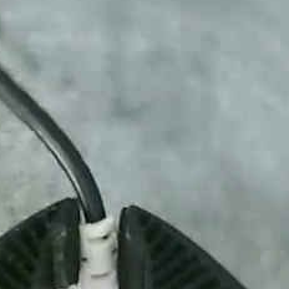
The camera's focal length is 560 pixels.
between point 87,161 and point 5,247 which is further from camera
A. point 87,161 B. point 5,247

A

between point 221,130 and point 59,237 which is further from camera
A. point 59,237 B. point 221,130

B

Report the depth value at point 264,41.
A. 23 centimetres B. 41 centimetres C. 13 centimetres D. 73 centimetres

C

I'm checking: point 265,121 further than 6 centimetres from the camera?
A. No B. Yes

B

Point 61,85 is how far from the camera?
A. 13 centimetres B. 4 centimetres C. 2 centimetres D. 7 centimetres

A

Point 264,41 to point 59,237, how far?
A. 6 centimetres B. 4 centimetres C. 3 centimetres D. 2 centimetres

A

